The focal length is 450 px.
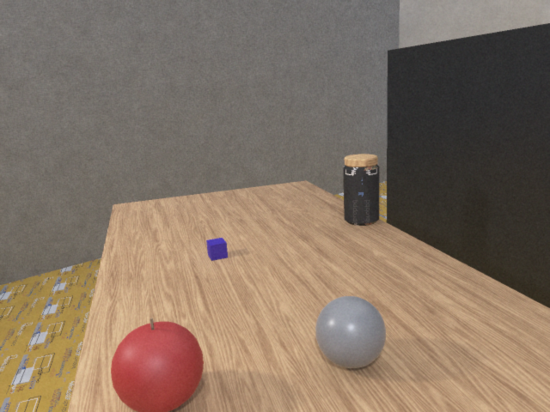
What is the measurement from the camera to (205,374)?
0.431 m

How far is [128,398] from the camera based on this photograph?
1.169 ft

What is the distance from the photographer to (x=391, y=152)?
1289 mm

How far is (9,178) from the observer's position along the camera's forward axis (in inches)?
92.28

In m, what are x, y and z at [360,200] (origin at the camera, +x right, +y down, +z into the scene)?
(0.157, -0.010, 0.818)

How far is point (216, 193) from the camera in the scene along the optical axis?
116.2 centimetres

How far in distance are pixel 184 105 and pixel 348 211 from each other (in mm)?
2255

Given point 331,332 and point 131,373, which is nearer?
point 131,373

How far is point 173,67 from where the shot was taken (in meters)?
2.780

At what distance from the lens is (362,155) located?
0.837 m

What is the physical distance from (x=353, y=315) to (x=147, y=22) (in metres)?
2.661

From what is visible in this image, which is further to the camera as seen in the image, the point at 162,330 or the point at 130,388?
the point at 162,330

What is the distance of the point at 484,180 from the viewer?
0.946 meters

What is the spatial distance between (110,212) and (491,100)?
7.606 feet

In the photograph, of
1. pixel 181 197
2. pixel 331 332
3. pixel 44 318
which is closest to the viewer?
pixel 331 332

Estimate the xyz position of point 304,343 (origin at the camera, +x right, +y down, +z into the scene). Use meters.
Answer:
(0.031, 0.146, 0.471)

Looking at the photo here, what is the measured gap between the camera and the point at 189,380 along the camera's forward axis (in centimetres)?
36.7

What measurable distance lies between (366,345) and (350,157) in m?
0.485

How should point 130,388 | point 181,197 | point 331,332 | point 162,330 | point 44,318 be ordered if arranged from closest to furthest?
point 130,388 → point 162,330 → point 331,332 → point 181,197 → point 44,318

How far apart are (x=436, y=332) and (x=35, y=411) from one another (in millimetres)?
1424

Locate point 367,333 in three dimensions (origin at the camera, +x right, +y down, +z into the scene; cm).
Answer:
(8.2, 11.4, 39.7)

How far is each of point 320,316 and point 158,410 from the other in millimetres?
163
